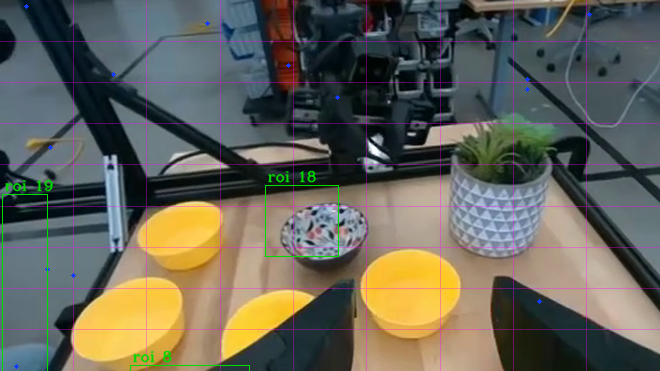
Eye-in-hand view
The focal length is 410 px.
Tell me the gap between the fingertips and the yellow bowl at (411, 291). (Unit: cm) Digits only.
43
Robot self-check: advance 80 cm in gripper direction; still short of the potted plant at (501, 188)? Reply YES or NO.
NO
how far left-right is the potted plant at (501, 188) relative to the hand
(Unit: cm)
14 right
